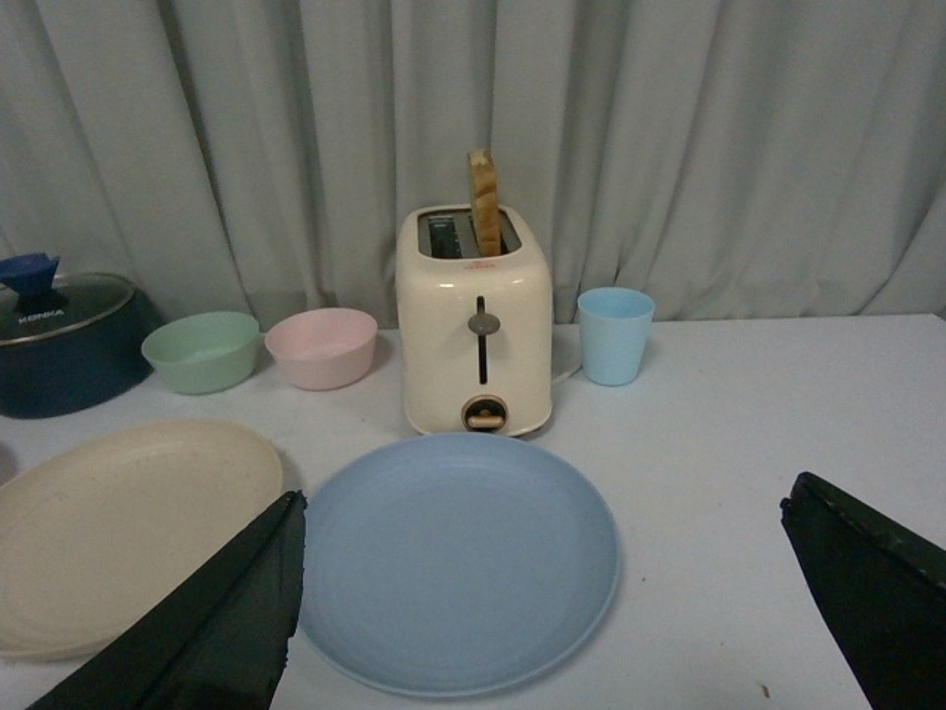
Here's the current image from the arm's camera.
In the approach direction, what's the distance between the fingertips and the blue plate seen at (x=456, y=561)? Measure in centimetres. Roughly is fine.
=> approximately 22 cm
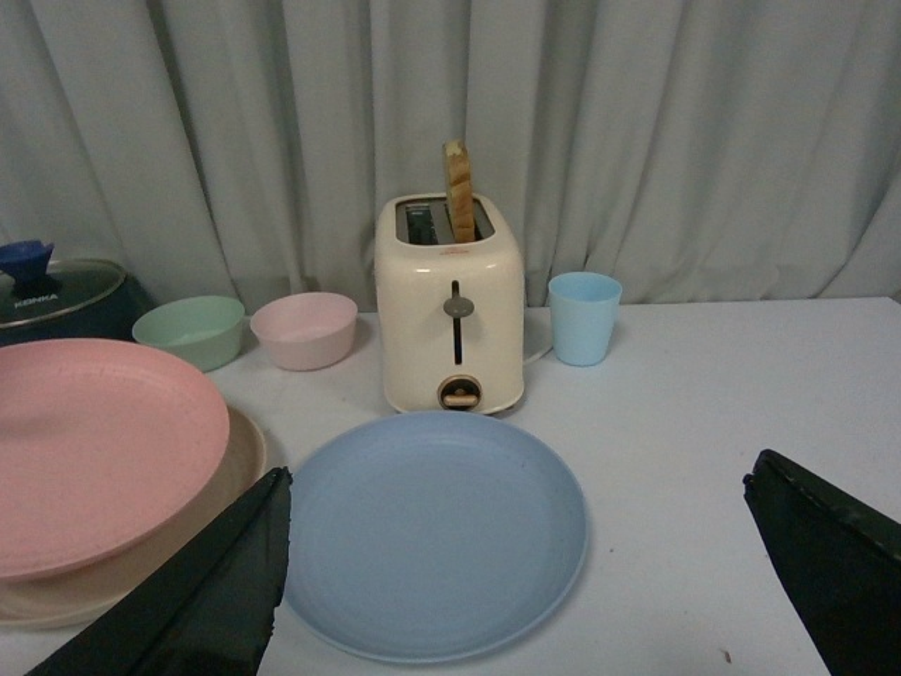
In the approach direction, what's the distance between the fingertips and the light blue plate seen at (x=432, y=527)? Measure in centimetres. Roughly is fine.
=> approximately 22 cm
